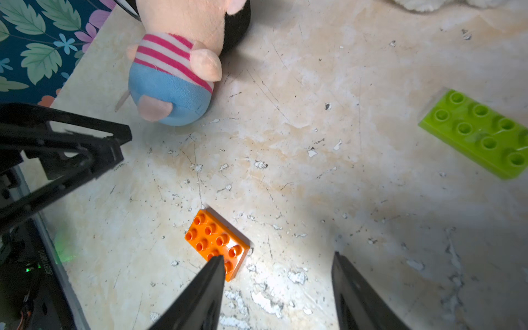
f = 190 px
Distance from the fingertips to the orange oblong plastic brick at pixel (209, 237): 10 cm.
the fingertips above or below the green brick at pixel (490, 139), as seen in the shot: Below.
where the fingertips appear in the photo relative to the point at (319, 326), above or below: Above.
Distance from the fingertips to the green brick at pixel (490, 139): 17 cm.
